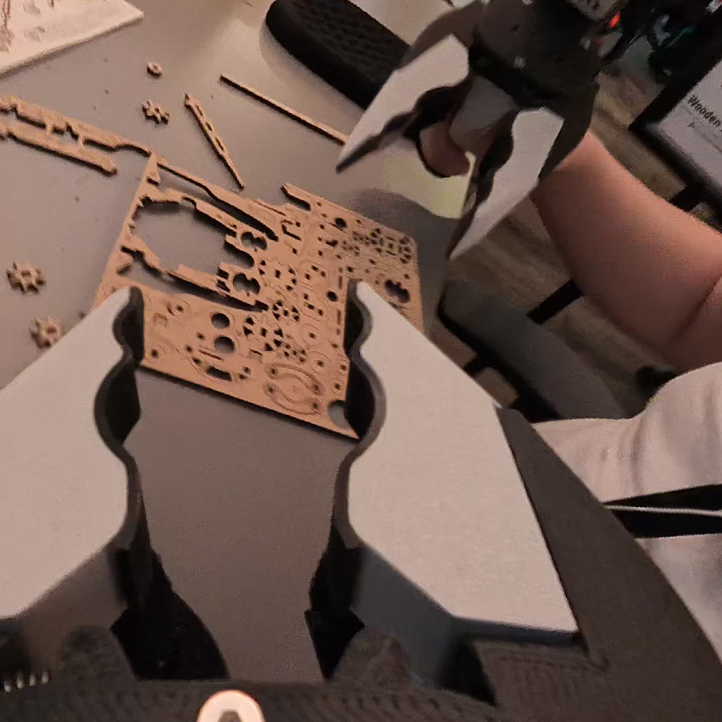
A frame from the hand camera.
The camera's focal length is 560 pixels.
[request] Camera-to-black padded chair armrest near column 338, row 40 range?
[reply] 459 mm
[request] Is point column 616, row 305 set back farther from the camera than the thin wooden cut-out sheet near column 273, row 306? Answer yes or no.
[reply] yes
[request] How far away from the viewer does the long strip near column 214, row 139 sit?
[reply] 331 mm
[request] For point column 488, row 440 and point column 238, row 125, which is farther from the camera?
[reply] point column 238, row 125
